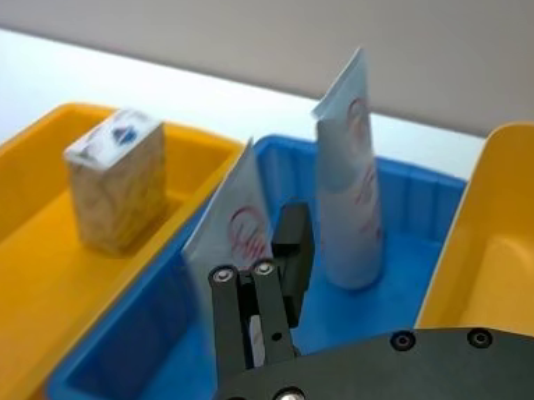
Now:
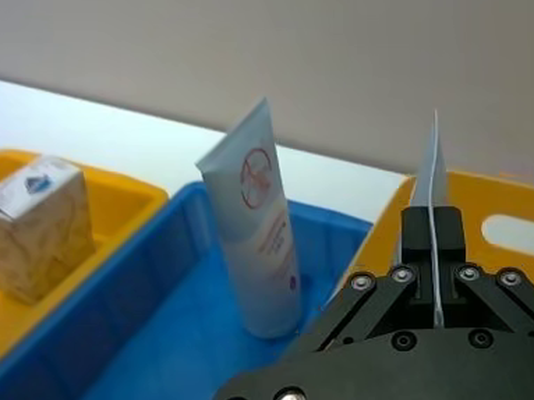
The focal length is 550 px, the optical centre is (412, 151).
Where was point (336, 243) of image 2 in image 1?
[415, 196]
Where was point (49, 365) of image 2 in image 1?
[154, 311]
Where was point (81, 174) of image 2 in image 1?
[161, 127]
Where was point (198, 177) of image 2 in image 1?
[254, 135]
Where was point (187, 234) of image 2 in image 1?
[261, 188]
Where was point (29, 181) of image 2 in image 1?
[116, 132]
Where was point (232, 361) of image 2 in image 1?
[315, 311]
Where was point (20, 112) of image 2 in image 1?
[67, 69]
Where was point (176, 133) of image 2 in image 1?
[225, 91]
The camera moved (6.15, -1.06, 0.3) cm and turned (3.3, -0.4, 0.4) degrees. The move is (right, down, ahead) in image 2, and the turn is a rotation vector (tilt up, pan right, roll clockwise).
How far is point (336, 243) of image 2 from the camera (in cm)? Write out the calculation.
Same point in image 1: (415, 196)
Lens distortion: small
Corrected for the turn = (415, 196) rotated by (-3.3, 0.4, -0.4) degrees = (419, 228)
Shift in x = 419 - 336 = 83 px
Pixels from centre = 419 - 412 = 7 px
Depth = (focal length * move right - pixels from centre * move ahead) / shift = (550 * 6.15 - 7 * 0.3) / 83 = (3382.5 - 2.1) / 83 = 3380.4 / 83 = 40.7 cm
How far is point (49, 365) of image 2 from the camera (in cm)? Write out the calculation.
Same point in image 1: (154, 311)
Lens distortion: small
Corrected for the turn = (154, 311) rotated by (-3.3, 0.4, -0.4) degrees = (155, 347)
Shift in x = 155 - 49 = 106 px
Pixels from centre = 155 - 412 = -257 px
Depth = (focal length * move right - pixels from centre * move ahead) / shift = (550 * 6.15 - (-257) * 0.3) / 106 = (3382.5 - (-77.1)) / 106 = 3459.6 / 106 = 32.6 cm
